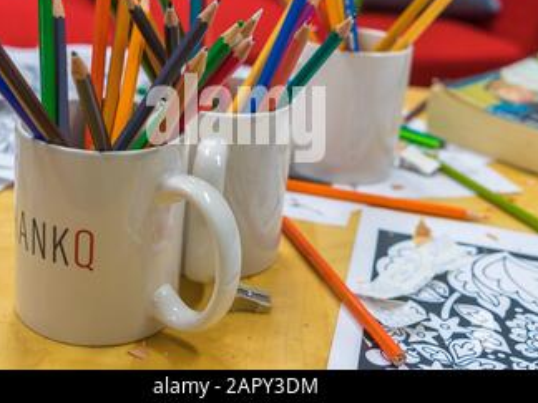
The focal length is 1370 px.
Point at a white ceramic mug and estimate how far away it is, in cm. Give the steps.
Location: (113, 242)
Endpoints: (17, 213), (238, 281)
Size in pixels = √((238 − 17)² + (281 − 213)²) = 231 px
Real size ≈ 12.5 cm
Depth = focal length × real size ÷ size in pixels = 1370 × 12.5 ÷ 231 = 74.1 cm
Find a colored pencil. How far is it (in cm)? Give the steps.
Location: (384, 201)
Endpoints: (288, 184), (482, 218)
Size in pixels = √((482 − 288)² + (218 − 184)²) = 197 px
Real size ≈ 14.1 cm
Depth = focal length × real size ÷ size in pixels = 1370 × 14.1 ÷ 197 = 98.1 cm
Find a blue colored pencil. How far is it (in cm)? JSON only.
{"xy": [62, 67], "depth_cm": 72.7}
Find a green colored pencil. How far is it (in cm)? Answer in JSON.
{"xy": [47, 42], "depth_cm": 71.7}
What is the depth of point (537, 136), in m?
1.072
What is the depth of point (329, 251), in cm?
90.7
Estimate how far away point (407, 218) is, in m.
0.973
